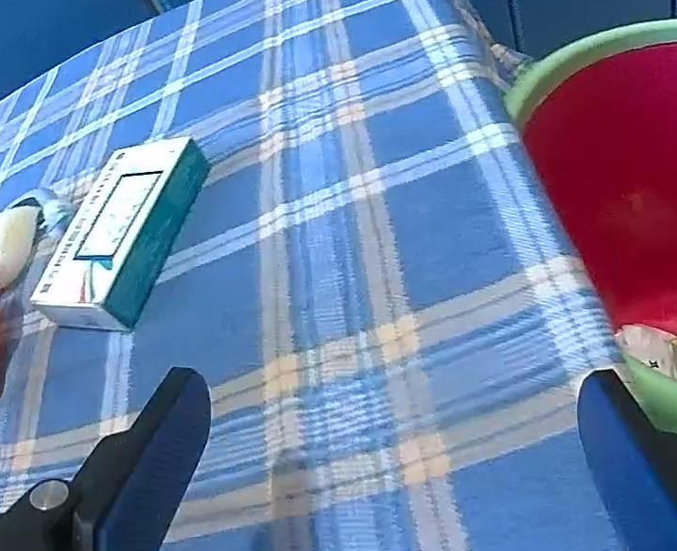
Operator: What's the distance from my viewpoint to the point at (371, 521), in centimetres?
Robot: I'd estimate 13.6cm.
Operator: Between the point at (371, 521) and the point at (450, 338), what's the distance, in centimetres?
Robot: 5.6cm or so.
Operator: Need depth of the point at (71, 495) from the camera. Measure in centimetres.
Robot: 7.6cm from the camera.
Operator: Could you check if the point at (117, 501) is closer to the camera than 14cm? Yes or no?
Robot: Yes.
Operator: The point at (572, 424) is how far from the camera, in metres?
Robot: The camera is 0.131m from the point at (572, 424).
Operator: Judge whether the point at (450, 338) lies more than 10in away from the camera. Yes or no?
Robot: No.
